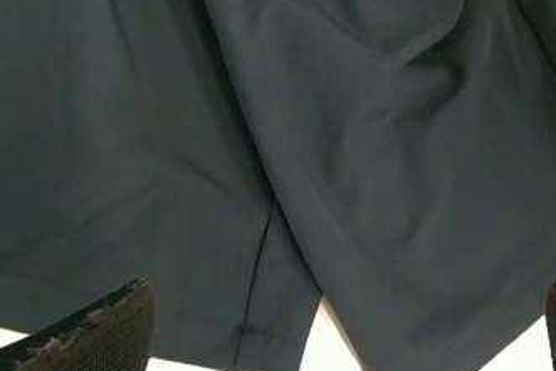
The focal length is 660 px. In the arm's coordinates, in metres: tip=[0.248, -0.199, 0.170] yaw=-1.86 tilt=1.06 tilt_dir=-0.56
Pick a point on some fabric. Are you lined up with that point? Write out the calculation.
Fabric: at (246, 56)
Where the gripper would land if lowered straight down: (195, 291)
Gap right in the image ≈ 0.016 m
Gap up in the image ≈ 0.104 m
Image right, in the arm's axes = (cos(yaw), sin(yaw)) = (cos(-1.86), sin(-1.86)) = (-0.285, -0.958)
Image up, in the arm's axes = (-sin(yaw), cos(yaw)) = (0.958, -0.285)
Move = gap right · image right + gap up · image up = 0.016 · (-0.285, -0.958) + 0.104 · (0.958, -0.285) = (0.095, -0.045) m
New position = tip + move = (0.248, -0.199) + (0.095, -0.045) = (0.343, -0.244) m
Length of the move = √(0.095² + (-0.045)²) = 0.105 m
Lined up (within 0.02 m)? 0.105 ≥ 0.02, so no
